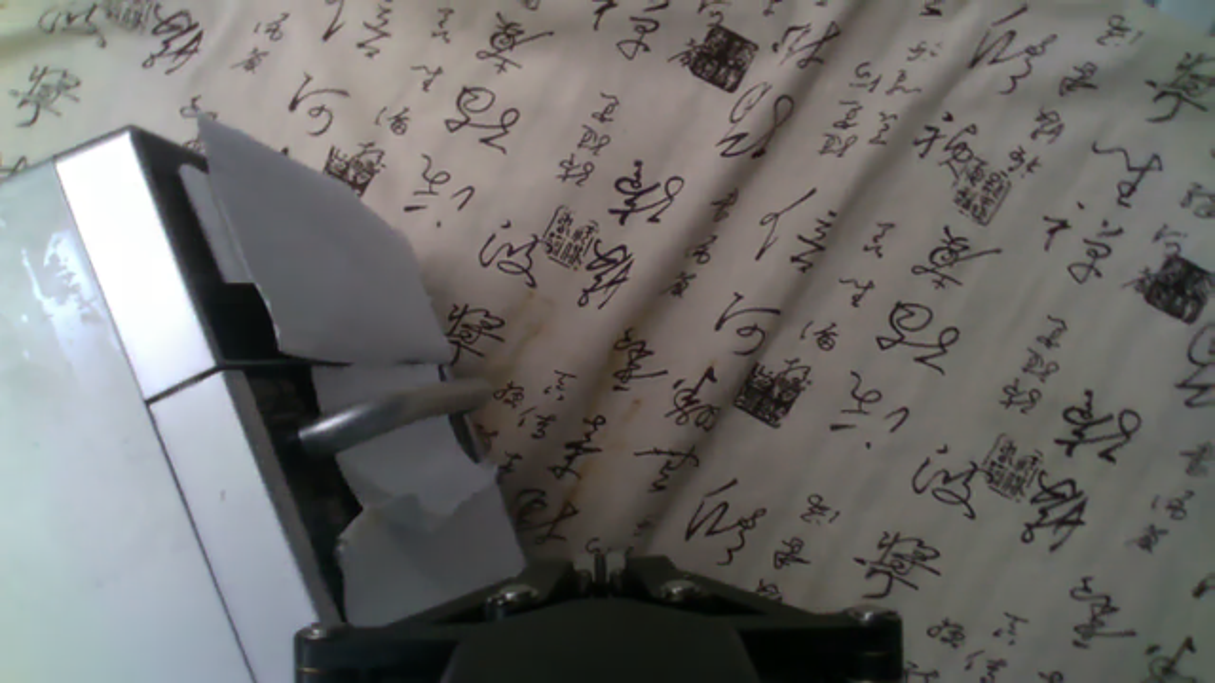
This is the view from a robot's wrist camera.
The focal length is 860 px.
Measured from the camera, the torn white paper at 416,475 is 34 cm away.
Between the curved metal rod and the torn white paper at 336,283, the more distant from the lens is the torn white paper.
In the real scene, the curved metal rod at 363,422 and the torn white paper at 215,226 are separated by 8 cm, point to point.
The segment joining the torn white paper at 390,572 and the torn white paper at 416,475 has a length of 5 cm.
